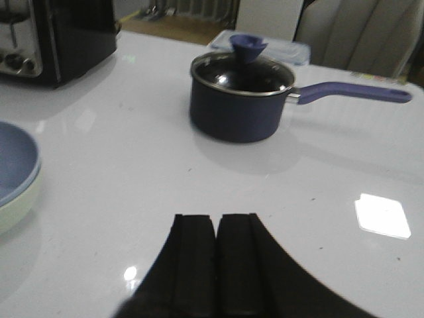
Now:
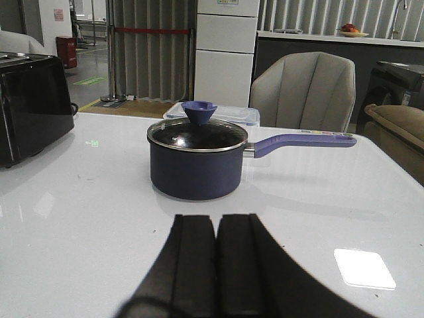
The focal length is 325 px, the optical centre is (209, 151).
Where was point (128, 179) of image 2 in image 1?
[168, 111]
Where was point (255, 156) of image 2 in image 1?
[299, 103]
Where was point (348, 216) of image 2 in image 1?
[385, 176]
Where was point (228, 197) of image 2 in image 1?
[263, 143]
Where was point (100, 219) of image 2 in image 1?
[140, 150]
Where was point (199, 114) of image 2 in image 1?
[246, 51]
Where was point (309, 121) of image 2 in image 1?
[360, 59]
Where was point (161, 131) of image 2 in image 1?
[205, 67]
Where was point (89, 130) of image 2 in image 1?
[131, 54]
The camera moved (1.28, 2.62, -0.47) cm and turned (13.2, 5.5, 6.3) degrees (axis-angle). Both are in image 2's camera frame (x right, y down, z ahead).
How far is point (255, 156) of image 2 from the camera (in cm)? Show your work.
Match in image 1: (299, 103)
Lens distortion: small
Corrected for the turn = (299, 103) rotated by (-13.2, -5.5, -6.3) degrees = (264, 171)
Parallax in y = 171 - 156 = 15 px
Pixels from centre = 171 - 151 = 20 px
Depth = (focal length * move down - pixels from centre * move ahead) / parallax = (325 * 2.62 - 20 * (-0.47)) / 15 = (851.5 - (-9.4)) / 15 = 860.9 / 15 = 57.4 cm
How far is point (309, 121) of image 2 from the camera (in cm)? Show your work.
Match in image 1: (360, 59)
Lens distortion: small
Corrected for the turn = (360, 59) rotated by (-13.2, -5.5, -6.3) degrees = (312, 125)
Parallax in y = 125 - 121 = 4 px, too small to triangulate
Depth ~ 157.3 cm
